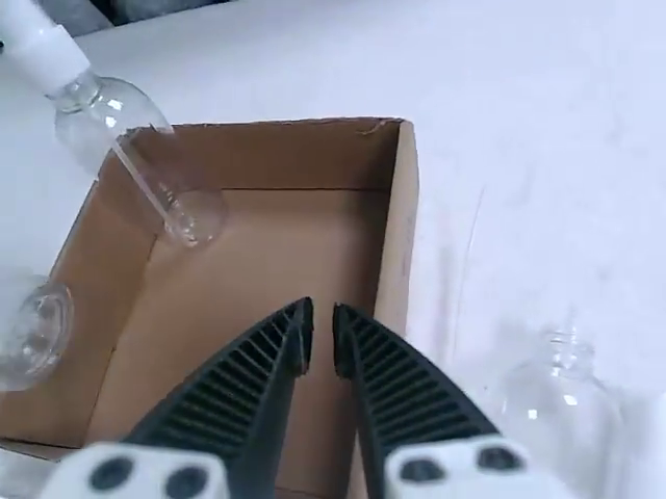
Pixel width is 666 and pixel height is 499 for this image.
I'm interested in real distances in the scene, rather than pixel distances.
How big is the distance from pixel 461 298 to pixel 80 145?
0.664ft

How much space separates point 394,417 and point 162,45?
1.538ft

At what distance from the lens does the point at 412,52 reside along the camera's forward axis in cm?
37.3

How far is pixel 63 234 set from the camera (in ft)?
1.151

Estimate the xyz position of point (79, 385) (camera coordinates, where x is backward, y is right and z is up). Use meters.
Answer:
(-0.258, -0.144, -0.074)

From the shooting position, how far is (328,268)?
279 mm

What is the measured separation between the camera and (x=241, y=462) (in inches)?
3.32

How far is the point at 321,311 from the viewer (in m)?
0.265

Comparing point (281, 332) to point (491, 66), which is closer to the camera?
point (281, 332)

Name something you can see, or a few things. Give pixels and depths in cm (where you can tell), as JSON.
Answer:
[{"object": "cardboard box", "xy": [261, 270], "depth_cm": 28.8}, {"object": "uncapped clear bottle", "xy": [552, 395]}]

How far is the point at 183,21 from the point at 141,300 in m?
0.309

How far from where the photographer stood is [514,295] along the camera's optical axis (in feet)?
0.807

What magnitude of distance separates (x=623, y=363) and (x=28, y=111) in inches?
20.21

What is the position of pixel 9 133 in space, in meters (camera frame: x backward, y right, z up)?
(-0.427, -0.304, 0.106)

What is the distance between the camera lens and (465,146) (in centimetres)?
30.9

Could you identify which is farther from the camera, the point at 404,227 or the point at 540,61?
the point at 540,61

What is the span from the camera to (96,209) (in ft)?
0.856

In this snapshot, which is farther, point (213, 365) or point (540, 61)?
point (540, 61)
